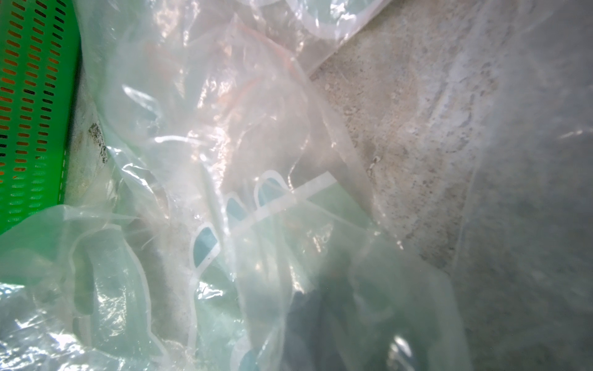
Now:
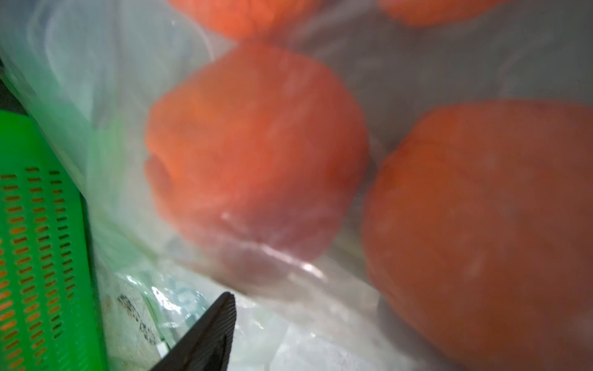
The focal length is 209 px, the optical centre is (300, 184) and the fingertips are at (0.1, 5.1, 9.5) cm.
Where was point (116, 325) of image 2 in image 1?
[81, 161]
